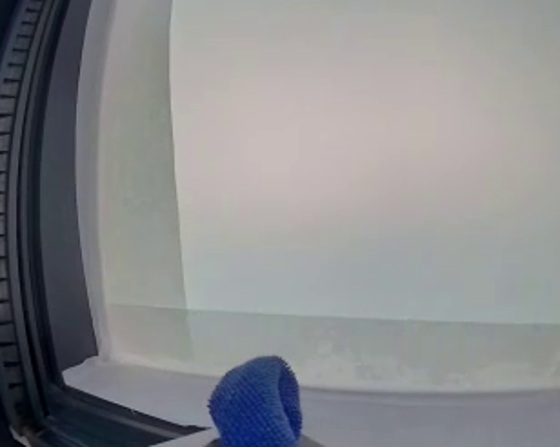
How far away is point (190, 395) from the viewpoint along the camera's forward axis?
133 millimetres

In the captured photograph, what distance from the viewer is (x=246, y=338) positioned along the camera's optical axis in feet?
0.507

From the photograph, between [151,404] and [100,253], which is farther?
[100,253]

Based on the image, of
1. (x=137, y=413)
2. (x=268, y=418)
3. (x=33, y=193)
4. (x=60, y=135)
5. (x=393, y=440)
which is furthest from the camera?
(x=60, y=135)

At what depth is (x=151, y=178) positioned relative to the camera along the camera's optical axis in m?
0.188

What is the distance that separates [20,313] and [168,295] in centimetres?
10.7

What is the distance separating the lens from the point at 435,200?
13.5cm

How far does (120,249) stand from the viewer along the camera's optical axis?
0.624ft

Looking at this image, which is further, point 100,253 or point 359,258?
point 100,253

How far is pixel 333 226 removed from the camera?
14.9 cm

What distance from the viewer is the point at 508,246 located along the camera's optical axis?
0.395 feet

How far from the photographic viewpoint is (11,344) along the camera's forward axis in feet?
0.410

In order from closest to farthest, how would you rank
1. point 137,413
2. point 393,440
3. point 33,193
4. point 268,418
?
1. point 268,418
2. point 393,440
3. point 137,413
4. point 33,193

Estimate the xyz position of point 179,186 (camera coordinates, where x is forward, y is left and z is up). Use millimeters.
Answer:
(180, 67, 27)

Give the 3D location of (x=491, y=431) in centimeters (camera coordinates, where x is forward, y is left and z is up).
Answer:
(8.2, -9.8, -8.5)

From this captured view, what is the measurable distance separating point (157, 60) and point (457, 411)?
0.989 ft

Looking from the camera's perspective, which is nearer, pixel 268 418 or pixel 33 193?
pixel 268 418

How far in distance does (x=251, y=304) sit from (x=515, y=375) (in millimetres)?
158

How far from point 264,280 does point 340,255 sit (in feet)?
0.151

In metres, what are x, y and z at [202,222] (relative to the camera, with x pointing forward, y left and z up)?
(0.172, 0.049, 0.002)

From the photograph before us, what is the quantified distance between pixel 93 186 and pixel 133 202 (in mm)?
49

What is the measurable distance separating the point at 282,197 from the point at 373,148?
56 mm

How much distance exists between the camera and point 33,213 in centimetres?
15.4
